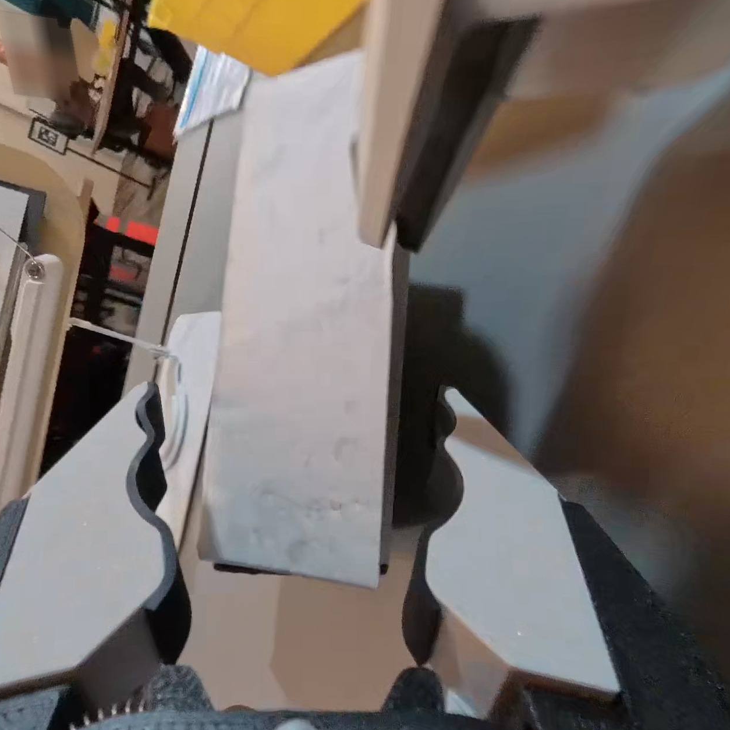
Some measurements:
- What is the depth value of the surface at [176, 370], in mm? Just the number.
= 447
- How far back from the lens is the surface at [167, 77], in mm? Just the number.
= 4805
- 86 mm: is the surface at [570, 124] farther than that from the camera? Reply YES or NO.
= YES
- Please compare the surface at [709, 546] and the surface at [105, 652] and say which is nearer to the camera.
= surface at [105, 652]
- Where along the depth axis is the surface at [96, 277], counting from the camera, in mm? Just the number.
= 1651
